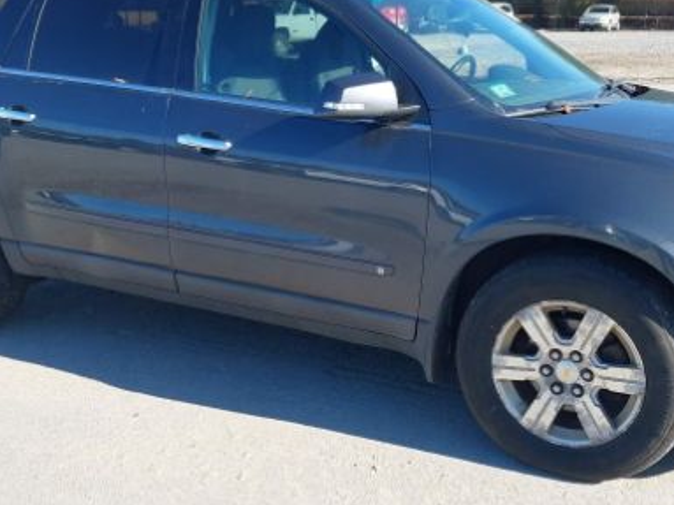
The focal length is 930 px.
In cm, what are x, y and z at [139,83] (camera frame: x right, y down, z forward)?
(-85, -73, 402)

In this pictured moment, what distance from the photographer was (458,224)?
3302 mm

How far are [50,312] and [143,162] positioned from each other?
1604 mm

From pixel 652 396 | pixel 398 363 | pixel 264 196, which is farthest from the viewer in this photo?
pixel 398 363

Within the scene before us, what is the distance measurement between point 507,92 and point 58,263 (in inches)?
88.1

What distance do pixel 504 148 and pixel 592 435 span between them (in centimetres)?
106

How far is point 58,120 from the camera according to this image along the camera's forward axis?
4192 millimetres

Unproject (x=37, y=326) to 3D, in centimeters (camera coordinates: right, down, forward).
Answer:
(-158, 39, 495)

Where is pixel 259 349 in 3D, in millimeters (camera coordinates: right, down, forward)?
(-377, 473, 4551)

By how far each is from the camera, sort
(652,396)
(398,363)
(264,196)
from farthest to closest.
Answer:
1. (398,363)
2. (264,196)
3. (652,396)

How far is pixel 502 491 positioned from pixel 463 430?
48 centimetres

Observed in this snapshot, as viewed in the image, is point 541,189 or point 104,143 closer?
point 541,189

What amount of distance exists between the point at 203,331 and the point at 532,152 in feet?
7.34

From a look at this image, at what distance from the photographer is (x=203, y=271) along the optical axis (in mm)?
3977

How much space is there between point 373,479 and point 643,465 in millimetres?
949

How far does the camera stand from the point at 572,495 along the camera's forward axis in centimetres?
323

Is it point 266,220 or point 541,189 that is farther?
point 266,220

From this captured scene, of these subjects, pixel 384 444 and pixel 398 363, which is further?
pixel 398 363

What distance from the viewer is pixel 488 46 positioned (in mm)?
4007

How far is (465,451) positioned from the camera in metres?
3.55

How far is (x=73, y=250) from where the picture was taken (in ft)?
14.2

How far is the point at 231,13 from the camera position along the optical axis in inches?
154

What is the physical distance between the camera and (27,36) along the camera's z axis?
4412mm
